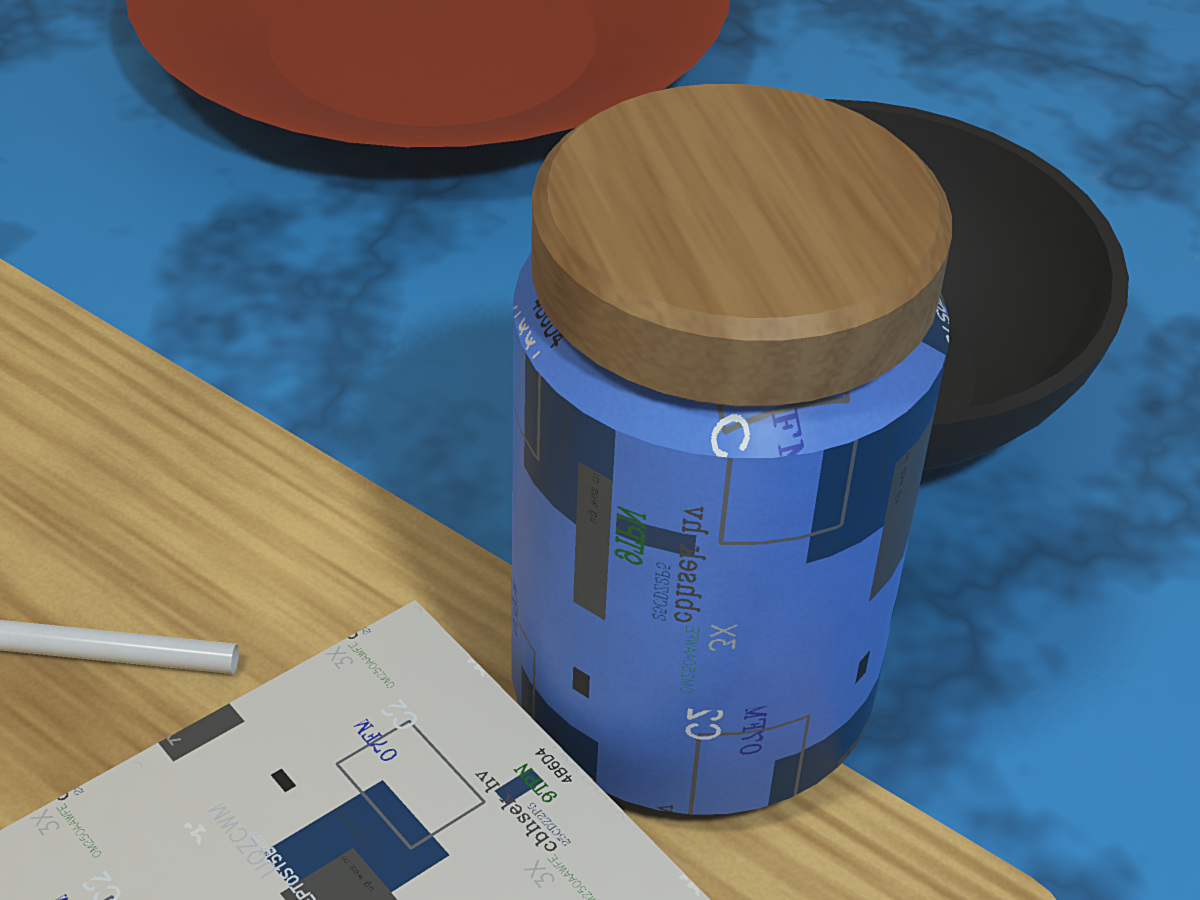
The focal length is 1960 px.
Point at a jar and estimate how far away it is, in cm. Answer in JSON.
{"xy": [719, 437], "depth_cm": 25.5}
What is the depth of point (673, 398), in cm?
25.6
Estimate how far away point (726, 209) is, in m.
0.261
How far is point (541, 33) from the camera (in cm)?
47.8
